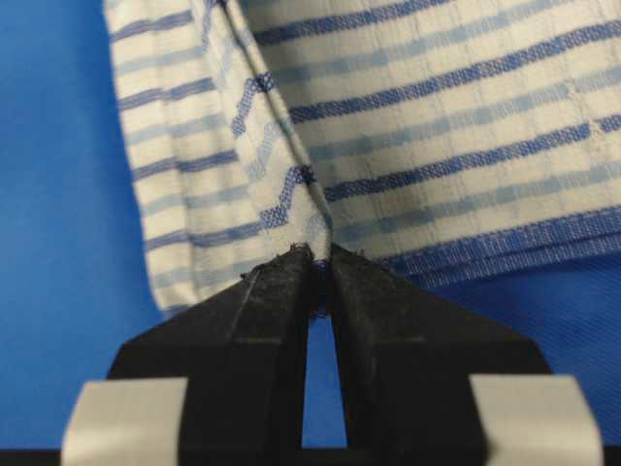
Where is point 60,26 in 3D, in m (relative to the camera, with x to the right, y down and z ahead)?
(-0.090, -0.079, 0.230)

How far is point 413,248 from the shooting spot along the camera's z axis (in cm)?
19.2

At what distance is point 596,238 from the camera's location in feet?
0.619

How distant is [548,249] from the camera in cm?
19.0

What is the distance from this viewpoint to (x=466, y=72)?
19.4 centimetres

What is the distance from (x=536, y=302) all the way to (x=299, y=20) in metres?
0.114

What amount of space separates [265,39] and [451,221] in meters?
0.080

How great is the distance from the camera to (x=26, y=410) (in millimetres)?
222

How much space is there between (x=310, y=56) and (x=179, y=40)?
1.67 inches

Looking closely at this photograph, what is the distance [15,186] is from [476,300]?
0.546 ft

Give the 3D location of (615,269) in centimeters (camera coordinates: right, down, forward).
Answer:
(9.4, 0.8, 19.1)

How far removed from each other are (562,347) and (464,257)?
41mm

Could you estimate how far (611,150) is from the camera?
0.614ft

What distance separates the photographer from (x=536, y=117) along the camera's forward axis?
0.191 meters

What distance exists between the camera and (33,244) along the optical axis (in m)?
0.225

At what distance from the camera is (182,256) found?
19.5cm

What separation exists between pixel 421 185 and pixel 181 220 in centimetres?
7.5

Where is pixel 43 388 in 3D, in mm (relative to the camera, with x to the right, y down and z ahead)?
(-92, 51, 221)
